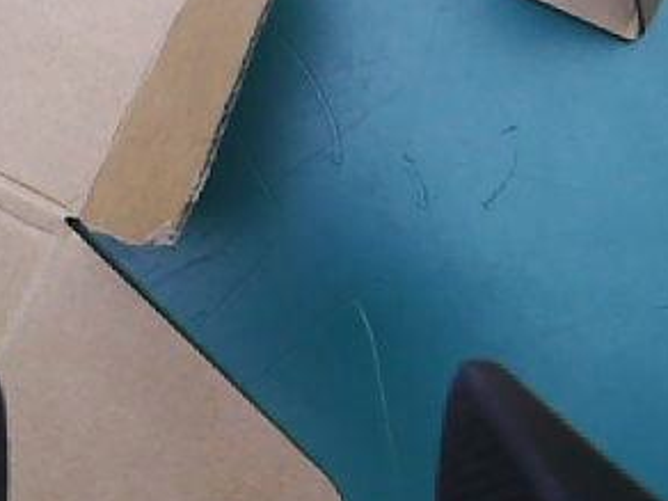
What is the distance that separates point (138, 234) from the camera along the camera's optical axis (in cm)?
21.7

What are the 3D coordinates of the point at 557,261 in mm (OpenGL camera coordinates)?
(53, -2, -280)

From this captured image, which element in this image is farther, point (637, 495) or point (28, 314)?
point (28, 314)

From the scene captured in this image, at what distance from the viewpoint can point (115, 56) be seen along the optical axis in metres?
0.277

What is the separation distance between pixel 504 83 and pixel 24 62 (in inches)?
4.71

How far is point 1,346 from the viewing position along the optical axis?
280 mm

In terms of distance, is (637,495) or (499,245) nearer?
(637,495)

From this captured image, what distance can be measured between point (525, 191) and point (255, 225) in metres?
0.066

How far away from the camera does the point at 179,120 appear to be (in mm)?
225

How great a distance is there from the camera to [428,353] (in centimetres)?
28.1

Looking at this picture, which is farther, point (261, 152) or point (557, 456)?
point (261, 152)

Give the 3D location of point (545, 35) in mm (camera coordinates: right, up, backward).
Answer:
(51, 52, -279)

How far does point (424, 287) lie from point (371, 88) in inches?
1.98

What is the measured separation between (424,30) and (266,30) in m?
0.039

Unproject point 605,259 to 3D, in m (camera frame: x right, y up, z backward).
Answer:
(0.064, -0.002, -0.280)

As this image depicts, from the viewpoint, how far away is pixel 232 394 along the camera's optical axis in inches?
11.06

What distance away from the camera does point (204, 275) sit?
28.1 cm

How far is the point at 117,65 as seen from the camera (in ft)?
0.911

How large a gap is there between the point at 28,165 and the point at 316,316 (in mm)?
82

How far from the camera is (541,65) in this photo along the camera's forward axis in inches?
10.99
